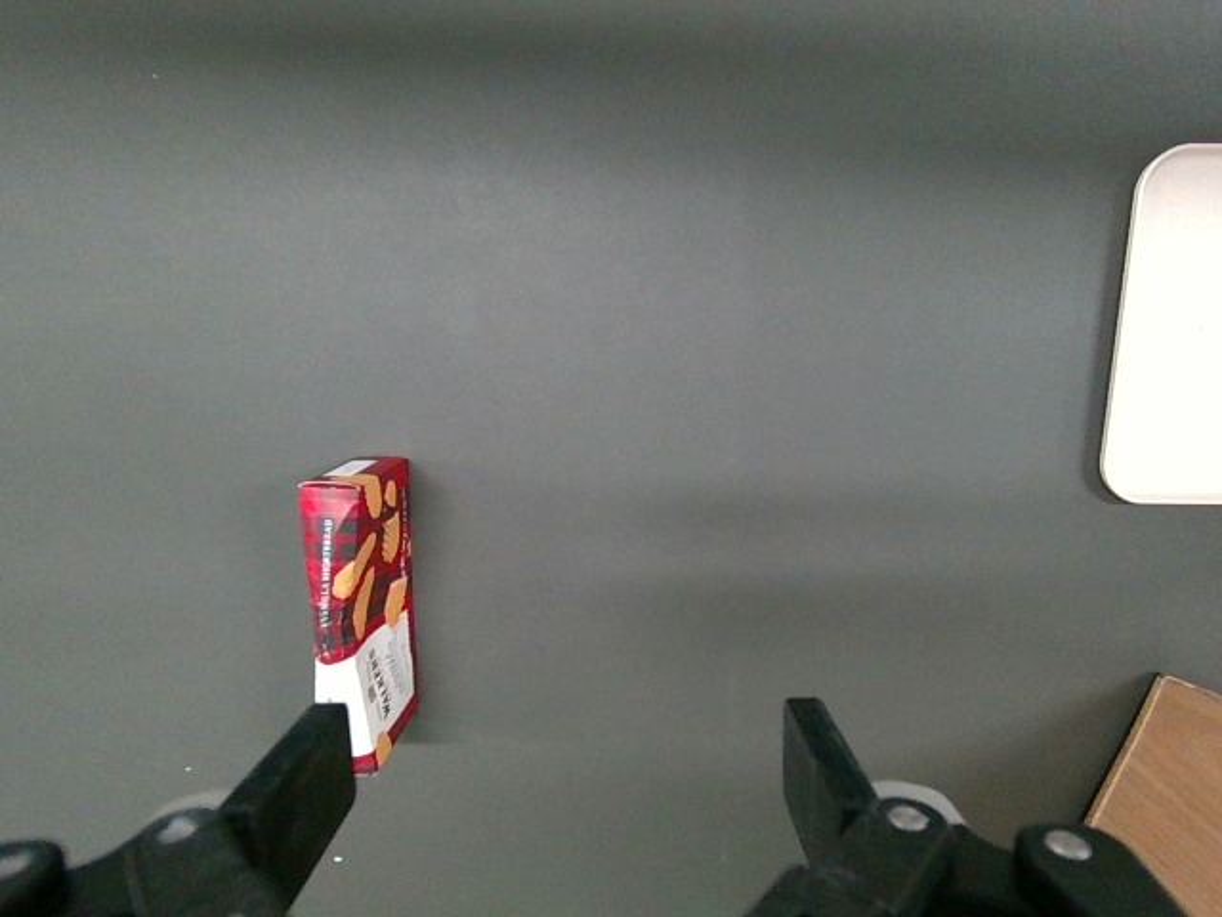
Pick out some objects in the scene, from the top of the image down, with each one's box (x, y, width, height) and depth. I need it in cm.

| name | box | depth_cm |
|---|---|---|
| white tray | [1100, 143, 122, 361] | 54.4 |
| red cookie box | [298, 457, 120, 317] | 44.9 |
| brown wooden block | [1086, 674, 136, 243] | 53.5 |

